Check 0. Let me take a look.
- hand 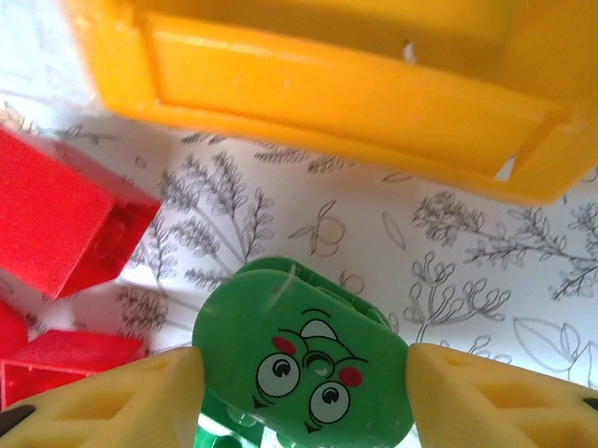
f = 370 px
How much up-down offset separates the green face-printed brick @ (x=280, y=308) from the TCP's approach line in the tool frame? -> up by 1.2 centimetres
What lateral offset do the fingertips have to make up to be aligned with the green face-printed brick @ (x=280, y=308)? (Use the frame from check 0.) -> left by 0.7 centimetres
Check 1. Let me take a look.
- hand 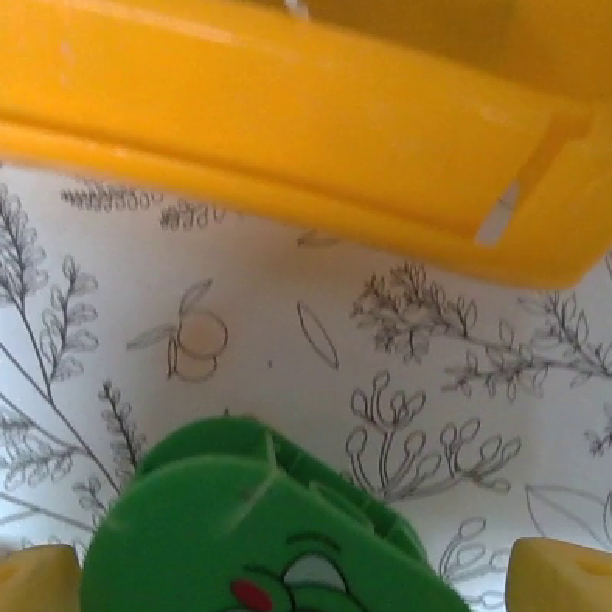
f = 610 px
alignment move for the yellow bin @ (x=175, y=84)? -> left by 1.5 centimetres, up by 6.9 centimetres
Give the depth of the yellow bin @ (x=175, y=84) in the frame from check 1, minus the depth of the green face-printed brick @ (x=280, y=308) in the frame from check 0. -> -2.2 centimetres
